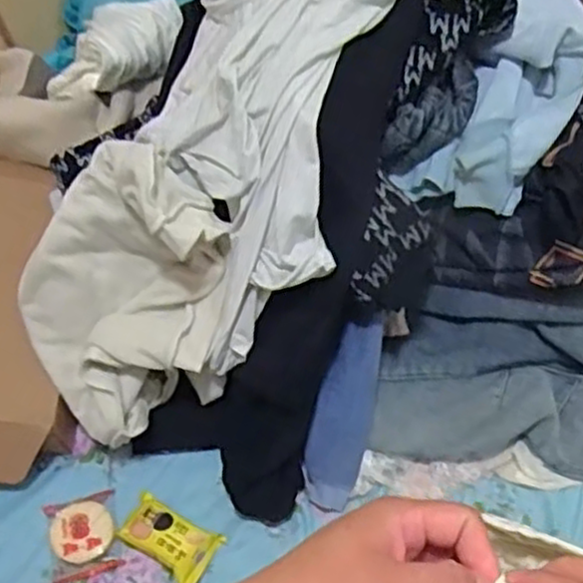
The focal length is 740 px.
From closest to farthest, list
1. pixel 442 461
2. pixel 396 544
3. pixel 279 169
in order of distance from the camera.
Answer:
pixel 396 544 → pixel 279 169 → pixel 442 461

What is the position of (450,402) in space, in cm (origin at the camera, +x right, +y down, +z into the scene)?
(19.9, 13.8, 90.3)

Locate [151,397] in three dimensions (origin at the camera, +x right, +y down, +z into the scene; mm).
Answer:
(-172, 133, 927)

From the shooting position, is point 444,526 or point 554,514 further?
point 554,514

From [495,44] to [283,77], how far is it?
0.250 m

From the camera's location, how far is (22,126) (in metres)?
1.091

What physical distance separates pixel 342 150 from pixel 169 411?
388 mm

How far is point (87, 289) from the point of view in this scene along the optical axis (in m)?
0.883

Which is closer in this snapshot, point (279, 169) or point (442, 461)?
point (279, 169)

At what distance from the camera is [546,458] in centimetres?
85.4

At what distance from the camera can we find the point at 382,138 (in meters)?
0.844

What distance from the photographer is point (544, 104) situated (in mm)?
847

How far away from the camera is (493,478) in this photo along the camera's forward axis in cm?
87.1

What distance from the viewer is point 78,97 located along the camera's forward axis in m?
1.088

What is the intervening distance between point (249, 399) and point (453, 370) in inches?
10.23

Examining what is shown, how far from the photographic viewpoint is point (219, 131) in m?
0.848

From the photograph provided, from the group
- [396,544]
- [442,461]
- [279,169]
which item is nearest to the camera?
[396,544]

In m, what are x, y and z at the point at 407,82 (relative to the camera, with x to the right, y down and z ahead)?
(0.129, -0.227, 0.843)

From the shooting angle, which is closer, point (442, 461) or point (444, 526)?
point (444, 526)

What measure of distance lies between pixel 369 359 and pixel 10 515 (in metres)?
0.469

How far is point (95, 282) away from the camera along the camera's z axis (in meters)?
0.885

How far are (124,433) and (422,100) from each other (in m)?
0.506

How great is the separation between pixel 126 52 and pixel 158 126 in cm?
24.8
